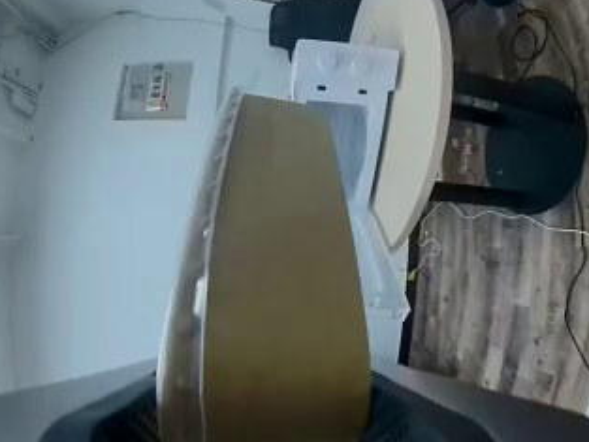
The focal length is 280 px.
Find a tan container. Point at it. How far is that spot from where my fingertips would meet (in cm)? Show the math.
Where the fingertips would meet: at (249, 353), depth: about 10.7 cm
Tan container: at (264, 367), depth: about 6.9 cm
Ahead = object depth - fingertip depth = 6.9 - 10.7 = -3.8 cm
Right of the fingertips: about 0.6 cm
Down from the fingertips: about -1.5 cm
Total distance = sqrt(ahead^2 + right^2 + down^2) = sqrt((-3.8)^2 + 0.6^2 + (-1.5)^2) = 4.1 cm
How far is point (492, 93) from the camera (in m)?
0.667
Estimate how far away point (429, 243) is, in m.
1.716
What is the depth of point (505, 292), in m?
1.012
